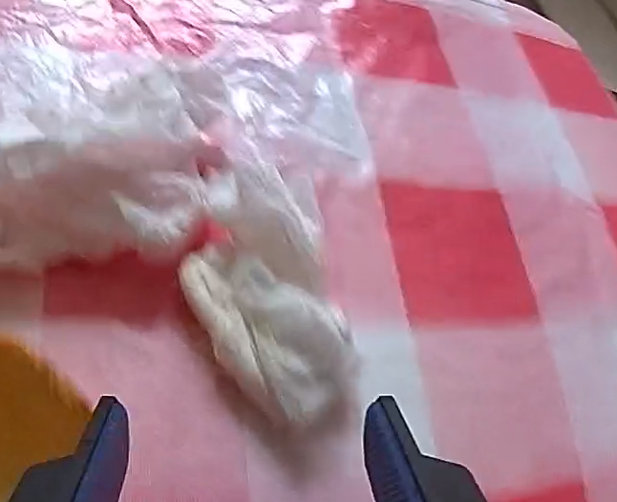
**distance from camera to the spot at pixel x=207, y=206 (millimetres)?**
178

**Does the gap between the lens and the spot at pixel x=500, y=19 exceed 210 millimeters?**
yes

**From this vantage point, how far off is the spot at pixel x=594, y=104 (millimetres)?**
290

